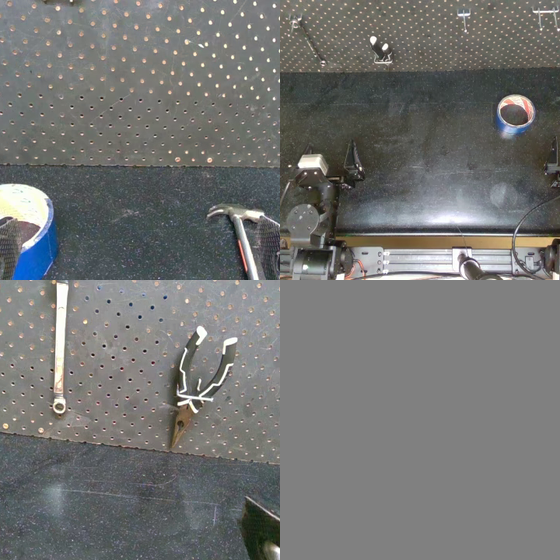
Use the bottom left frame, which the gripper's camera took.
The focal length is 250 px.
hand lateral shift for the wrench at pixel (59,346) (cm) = 8.3 to the left
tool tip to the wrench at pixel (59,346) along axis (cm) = 24.9
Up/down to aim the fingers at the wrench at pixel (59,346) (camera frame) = up
